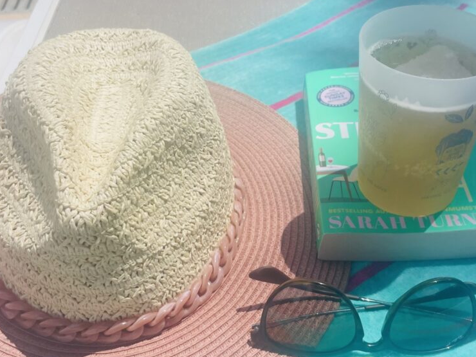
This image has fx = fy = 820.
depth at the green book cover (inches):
21.3
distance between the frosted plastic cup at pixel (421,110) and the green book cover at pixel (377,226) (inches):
3.8
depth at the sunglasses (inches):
20.3
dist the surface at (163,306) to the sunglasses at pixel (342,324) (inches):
4.4
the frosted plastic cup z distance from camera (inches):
18.8
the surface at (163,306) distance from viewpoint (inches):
19.4
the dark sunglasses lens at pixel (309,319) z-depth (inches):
20.2
